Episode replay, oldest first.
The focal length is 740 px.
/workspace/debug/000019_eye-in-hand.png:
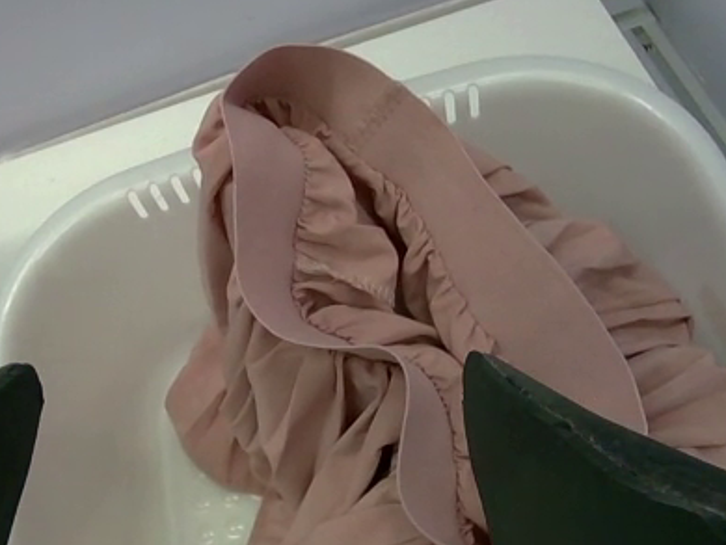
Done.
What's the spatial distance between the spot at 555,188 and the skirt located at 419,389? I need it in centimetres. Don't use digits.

Seventeen centimetres.

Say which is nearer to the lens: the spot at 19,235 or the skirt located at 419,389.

The skirt located at 419,389.

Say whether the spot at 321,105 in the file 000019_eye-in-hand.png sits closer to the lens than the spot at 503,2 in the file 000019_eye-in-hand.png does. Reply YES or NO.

YES.

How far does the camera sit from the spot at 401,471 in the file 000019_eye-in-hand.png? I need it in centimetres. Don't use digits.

Twenty-six centimetres.

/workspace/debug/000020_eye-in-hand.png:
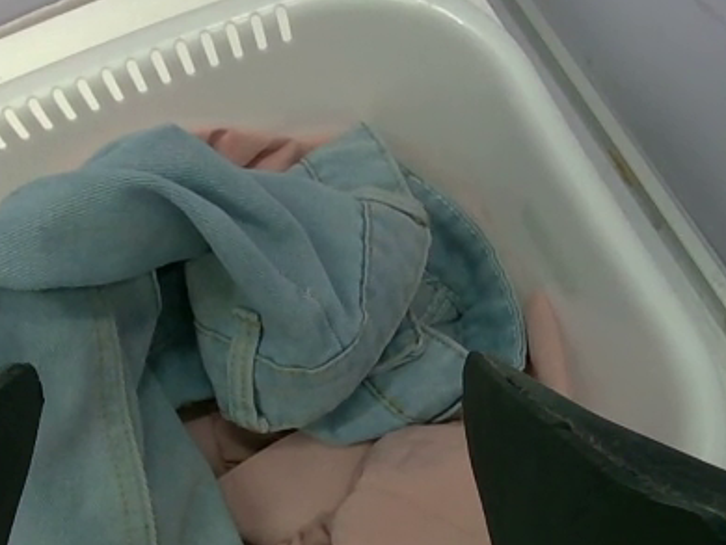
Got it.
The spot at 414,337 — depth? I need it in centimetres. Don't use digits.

Thirty-two centimetres.

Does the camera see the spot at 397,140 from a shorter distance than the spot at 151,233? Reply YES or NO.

NO.

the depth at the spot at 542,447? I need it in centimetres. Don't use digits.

Eleven centimetres.

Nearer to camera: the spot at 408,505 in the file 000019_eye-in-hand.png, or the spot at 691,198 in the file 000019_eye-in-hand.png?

The spot at 408,505 in the file 000019_eye-in-hand.png.

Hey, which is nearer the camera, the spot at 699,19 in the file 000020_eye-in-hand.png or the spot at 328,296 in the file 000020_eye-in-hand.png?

The spot at 328,296 in the file 000020_eye-in-hand.png.

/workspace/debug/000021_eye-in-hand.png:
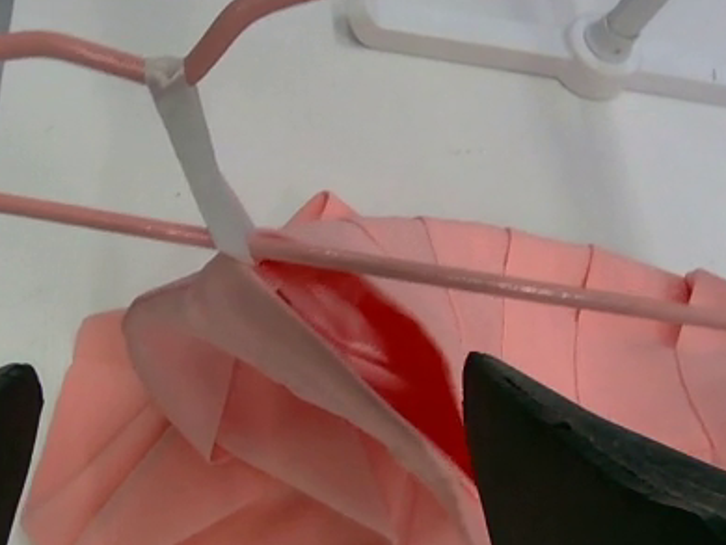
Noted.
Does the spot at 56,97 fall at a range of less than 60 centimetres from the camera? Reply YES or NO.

YES.

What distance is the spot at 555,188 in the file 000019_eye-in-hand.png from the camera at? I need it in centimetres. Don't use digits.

Thirty-nine centimetres.

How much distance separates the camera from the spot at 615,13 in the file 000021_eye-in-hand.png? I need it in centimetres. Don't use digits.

Fifty-one centimetres.

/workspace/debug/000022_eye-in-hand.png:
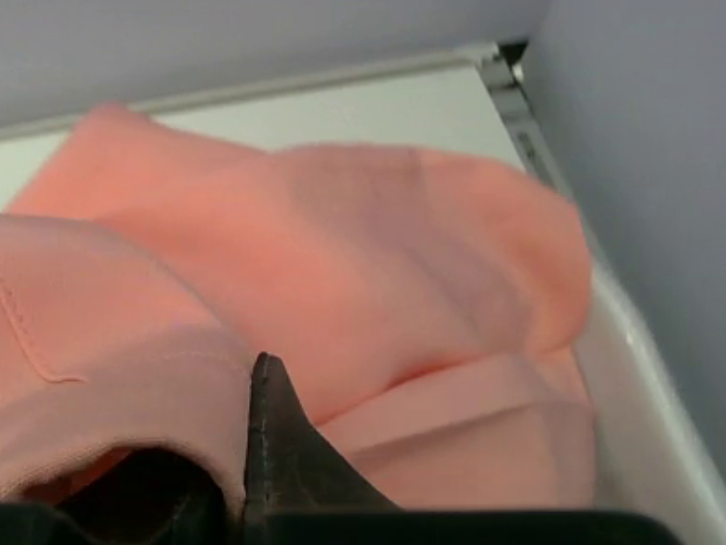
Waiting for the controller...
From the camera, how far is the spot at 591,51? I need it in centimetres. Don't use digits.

Fifty-two centimetres.

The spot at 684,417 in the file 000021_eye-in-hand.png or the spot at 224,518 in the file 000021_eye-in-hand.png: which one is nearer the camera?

The spot at 224,518 in the file 000021_eye-in-hand.png.

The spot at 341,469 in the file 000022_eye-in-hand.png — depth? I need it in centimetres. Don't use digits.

Nine centimetres.

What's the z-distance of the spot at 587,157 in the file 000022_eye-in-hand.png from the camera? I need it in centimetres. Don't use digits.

Fifty-four centimetres.

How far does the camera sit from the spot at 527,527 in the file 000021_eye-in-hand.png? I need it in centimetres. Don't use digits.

Twelve centimetres.

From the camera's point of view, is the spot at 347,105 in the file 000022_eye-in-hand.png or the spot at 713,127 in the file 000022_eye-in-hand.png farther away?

The spot at 347,105 in the file 000022_eye-in-hand.png.

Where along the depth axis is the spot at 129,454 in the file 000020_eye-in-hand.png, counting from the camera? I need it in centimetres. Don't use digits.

Twenty-four centimetres.

